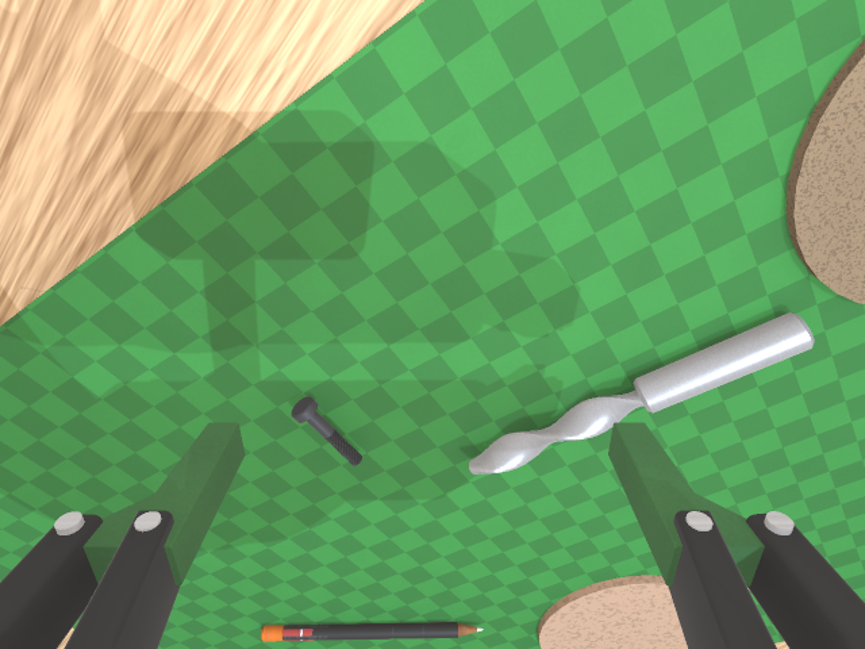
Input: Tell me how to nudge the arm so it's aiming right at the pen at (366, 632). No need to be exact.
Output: left: 3 centimeters, down: 18 centimeters
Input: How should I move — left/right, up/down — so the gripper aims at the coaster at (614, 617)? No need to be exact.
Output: right: 9 centimeters, down: 17 centimeters
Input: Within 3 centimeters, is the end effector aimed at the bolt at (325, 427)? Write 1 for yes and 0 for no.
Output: 0
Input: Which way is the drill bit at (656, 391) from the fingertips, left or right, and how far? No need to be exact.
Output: right: 8 centimeters
